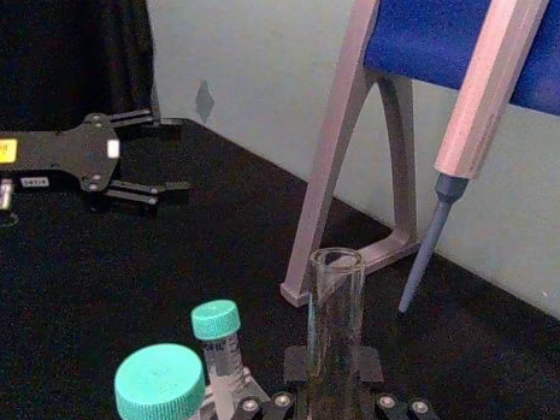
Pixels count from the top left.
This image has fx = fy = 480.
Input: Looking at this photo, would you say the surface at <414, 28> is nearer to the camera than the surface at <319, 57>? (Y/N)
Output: Y.
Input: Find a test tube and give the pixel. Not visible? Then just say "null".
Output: <335, 342>
